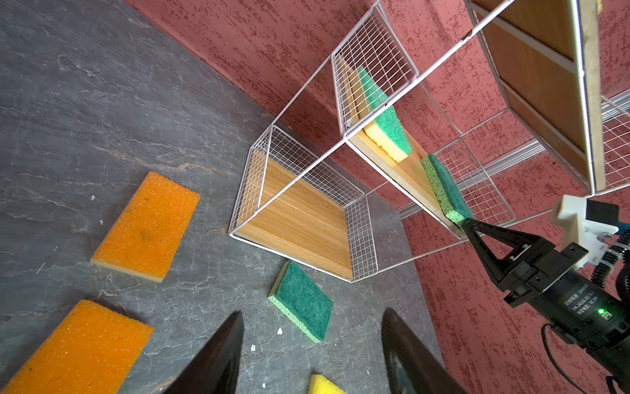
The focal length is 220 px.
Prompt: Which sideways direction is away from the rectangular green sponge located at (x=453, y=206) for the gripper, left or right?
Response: left

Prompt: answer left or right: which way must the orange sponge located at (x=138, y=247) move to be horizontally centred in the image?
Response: right

